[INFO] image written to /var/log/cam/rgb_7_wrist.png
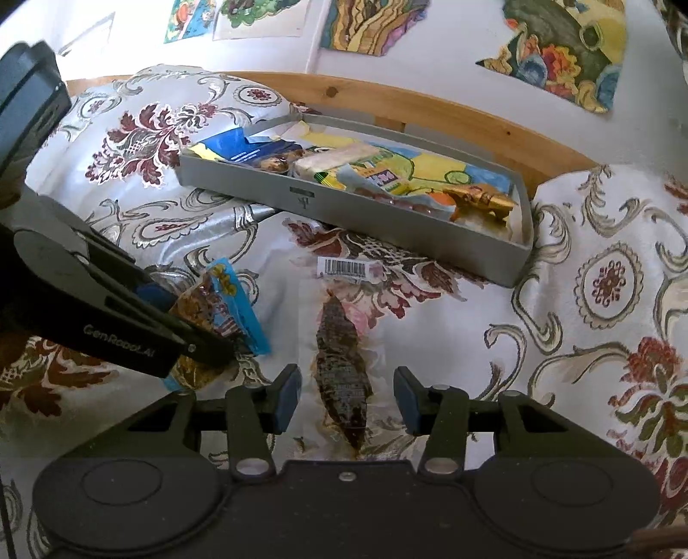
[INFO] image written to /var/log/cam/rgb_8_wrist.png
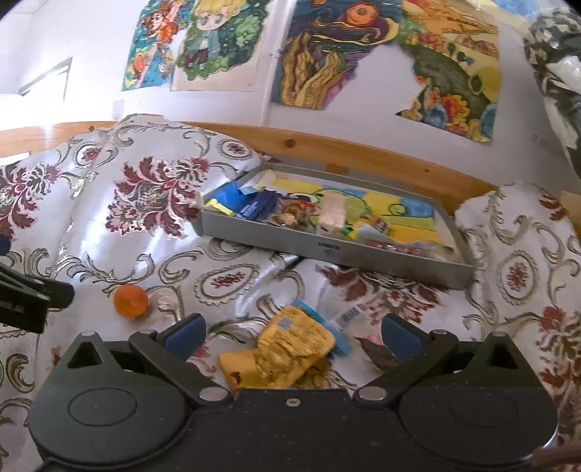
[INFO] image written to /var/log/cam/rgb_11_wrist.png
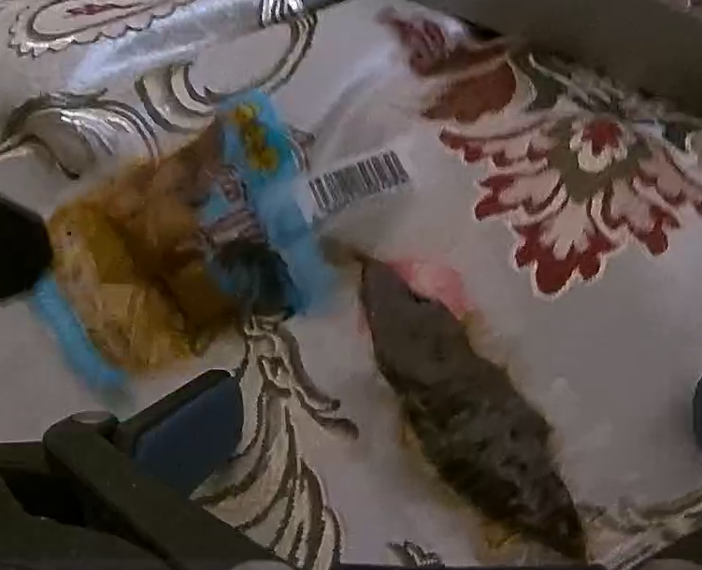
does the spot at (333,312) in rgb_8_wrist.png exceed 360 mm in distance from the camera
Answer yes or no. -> No.
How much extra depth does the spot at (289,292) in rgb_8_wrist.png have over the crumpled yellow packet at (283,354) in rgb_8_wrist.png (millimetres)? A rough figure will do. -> Roughly 57 mm farther from the camera.
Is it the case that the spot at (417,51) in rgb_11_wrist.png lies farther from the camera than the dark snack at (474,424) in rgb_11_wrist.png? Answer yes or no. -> Yes.
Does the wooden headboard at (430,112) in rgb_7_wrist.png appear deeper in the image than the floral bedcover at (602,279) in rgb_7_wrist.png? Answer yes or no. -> Yes.
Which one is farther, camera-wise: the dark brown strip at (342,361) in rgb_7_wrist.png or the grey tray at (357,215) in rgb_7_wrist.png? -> The grey tray is more distant.
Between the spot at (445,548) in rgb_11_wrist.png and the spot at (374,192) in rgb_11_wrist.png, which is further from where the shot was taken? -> the spot at (374,192) in rgb_11_wrist.png
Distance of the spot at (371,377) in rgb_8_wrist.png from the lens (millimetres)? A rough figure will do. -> Close to 218 mm.
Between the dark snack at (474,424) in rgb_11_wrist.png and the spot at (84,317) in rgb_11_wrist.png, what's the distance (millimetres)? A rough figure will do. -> Straight line: 104 mm.
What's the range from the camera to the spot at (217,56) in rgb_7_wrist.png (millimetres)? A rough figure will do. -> 557 mm, roughly.
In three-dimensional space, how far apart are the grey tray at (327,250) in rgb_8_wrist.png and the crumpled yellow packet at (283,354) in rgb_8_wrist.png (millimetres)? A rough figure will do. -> 134 mm
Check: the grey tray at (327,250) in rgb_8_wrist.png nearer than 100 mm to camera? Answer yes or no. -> No.
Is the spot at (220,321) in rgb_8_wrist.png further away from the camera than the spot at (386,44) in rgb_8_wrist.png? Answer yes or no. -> No.
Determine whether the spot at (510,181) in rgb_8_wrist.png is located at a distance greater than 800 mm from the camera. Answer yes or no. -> No.
